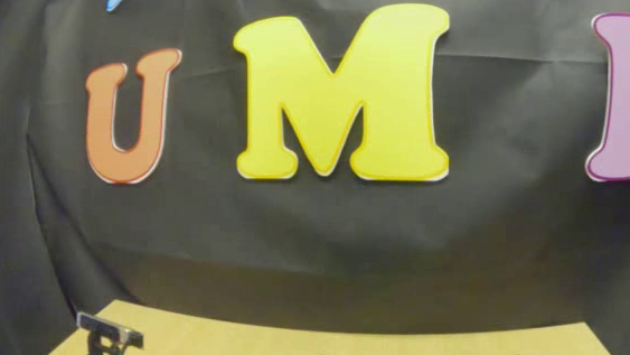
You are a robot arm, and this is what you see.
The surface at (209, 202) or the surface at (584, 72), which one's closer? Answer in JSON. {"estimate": "surface at (584, 72)"}
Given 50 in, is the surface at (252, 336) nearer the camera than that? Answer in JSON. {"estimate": true}
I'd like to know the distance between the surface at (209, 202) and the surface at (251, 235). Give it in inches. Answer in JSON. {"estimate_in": 4.2}
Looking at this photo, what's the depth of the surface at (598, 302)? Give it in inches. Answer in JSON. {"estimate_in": 19.1}
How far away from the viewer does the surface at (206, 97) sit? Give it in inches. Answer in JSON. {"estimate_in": 24.6}
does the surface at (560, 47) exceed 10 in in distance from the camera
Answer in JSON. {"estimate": true}
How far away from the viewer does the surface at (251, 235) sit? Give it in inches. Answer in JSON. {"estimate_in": 24.7}
